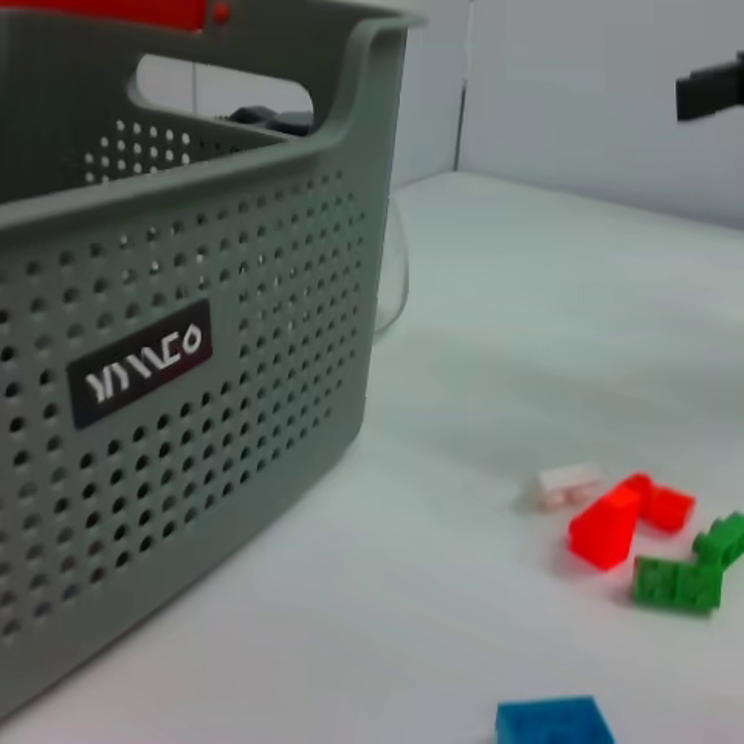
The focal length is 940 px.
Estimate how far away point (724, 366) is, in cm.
58.2
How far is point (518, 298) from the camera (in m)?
0.661
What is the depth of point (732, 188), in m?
0.884
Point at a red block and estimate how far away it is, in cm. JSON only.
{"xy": [600, 533], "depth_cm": 38.0}
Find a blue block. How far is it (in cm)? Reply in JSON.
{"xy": [572, 719], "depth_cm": 29.6}
